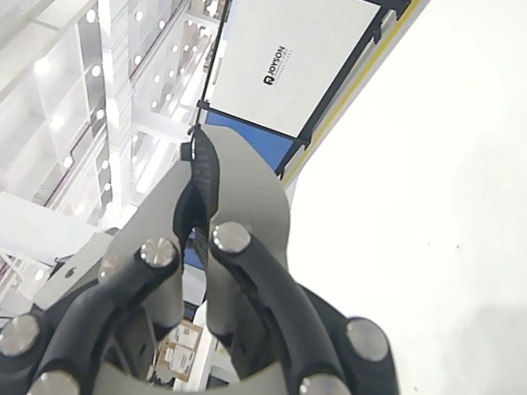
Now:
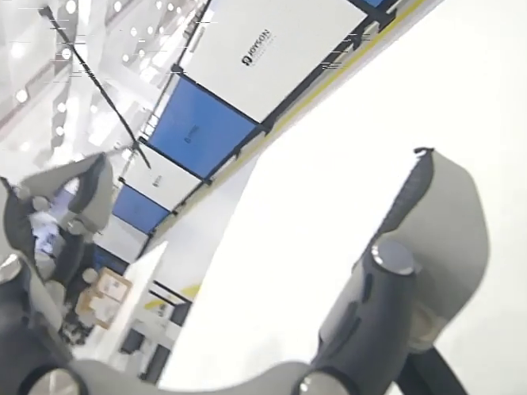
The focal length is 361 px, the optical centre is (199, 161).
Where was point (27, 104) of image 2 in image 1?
[73, 168]
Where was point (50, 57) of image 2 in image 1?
[86, 121]
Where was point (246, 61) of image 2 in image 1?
[269, 80]
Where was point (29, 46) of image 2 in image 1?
[66, 115]
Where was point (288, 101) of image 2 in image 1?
[320, 109]
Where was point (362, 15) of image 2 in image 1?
[375, 8]
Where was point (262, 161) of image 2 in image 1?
[304, 176]
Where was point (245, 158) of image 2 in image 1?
[290, 176]
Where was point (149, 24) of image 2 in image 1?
[169, 68]
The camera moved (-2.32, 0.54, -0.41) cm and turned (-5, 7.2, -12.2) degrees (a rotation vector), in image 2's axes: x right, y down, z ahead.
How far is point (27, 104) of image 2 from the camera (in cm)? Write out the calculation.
Same point in image 1: (73, 168)
Lens distortion: small
With the camera's turn undone = (73, 168) rotated by (5, -7.2, 12.2) degrees = (24, 103)
Disparity in x = 24 - 27 = -3 px, too small to triangulate
Depth by eye ≈ 854.5 cm
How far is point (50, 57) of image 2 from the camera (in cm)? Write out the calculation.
Same point in image 1: (86, 121)
Lens distortion: small
With the camera's turn undone = (86, 121) rotated by (5, -7.2, 12.2) degrees = (47, 57)
Disparity in x = 47 - 50 = -3 px, too small to triangulate
Depth by eye ≈ 836.1 cm
